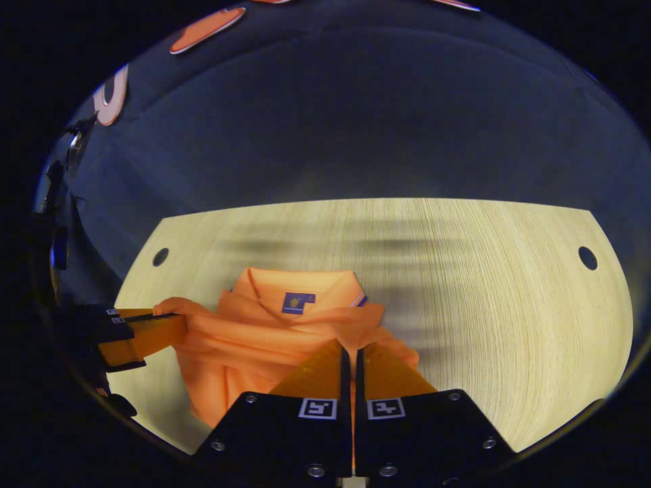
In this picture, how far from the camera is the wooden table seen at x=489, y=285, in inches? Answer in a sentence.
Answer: It's about 8.2 in away.
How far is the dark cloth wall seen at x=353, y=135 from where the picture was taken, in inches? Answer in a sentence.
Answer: I'd estimate 9.5 in.
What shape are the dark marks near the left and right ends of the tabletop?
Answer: They are round.
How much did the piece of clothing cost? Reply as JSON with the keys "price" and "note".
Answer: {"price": null, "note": "The photo doesn't show what the clothing cost, so I can't tell."}
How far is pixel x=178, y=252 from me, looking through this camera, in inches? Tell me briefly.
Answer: Roughly 15.4 in from the viewpoint.
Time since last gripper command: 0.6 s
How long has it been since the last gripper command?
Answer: 0.6 seconds
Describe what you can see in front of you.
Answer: An orange shirt with a collar lies bunched up on a pale wood-grain table, with a dark backdrop behind it. My two black and orange gripper fingers are at the bottom of the view, and another black and orange gripper is holding the shirt at the left. Part of some reddish and pale shapes can be seen on the dark backdrop near the top.
